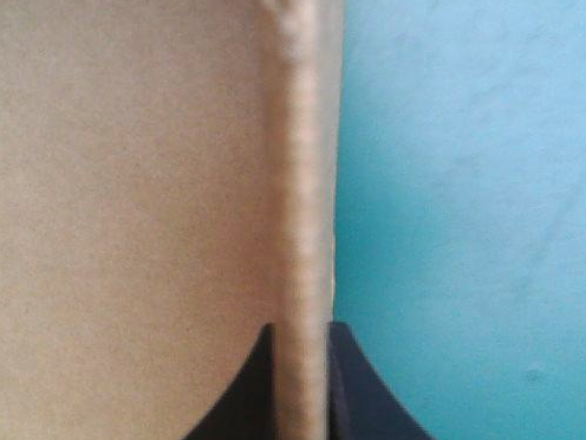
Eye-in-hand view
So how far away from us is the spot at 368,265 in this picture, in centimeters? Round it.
19 cm
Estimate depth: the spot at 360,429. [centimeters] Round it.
8 cm
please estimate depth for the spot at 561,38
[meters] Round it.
0.17 m
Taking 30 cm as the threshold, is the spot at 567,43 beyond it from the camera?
no
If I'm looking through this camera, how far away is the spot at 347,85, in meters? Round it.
0.18 m
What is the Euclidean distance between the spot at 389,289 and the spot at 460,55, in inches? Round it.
3 in
